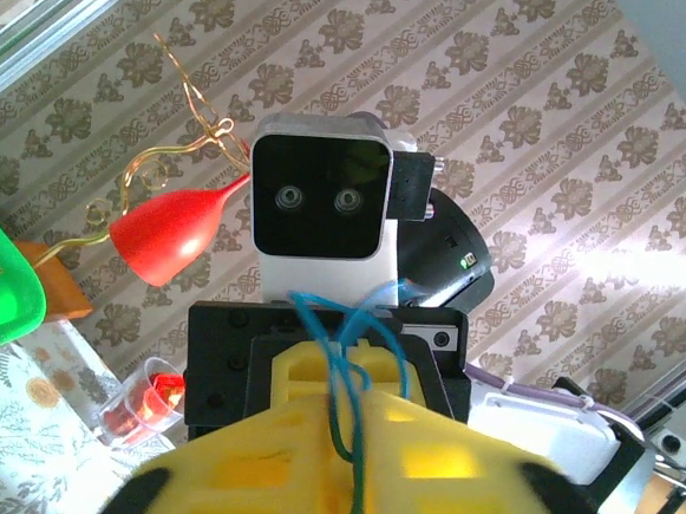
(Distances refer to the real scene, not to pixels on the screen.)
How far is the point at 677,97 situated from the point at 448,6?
39.3 centimetres

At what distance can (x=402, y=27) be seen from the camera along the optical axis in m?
0.690

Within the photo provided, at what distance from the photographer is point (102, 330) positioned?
0.688 meters

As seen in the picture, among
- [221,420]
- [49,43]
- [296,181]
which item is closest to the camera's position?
[296,181]

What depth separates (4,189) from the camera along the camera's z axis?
66.6 cm

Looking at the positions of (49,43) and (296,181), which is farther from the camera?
(49,43)

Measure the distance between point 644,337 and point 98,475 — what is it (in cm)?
80.5

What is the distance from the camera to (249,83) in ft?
2.233

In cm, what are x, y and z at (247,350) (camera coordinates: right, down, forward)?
(-3.2, 3.1, 15.3)

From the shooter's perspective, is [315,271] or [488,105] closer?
[315,271]

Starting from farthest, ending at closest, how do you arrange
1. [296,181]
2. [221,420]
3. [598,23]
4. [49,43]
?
[598,23] > [49,43] > [221,420] > [296,181]

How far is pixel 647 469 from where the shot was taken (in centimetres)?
36.7

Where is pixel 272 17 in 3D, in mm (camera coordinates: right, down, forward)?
(-106, -358, 675)

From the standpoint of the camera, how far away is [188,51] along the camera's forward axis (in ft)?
2.198

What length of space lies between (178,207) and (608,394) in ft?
2.378

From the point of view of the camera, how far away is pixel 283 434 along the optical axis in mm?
74

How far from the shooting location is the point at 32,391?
1.580 ft

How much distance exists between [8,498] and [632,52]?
3.156 feet

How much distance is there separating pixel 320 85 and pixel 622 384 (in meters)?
0.683

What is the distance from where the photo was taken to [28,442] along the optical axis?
436 millimetres

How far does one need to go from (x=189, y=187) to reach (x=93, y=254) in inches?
6.91

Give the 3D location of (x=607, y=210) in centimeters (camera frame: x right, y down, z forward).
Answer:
(42.2, -7.4, 73.4)
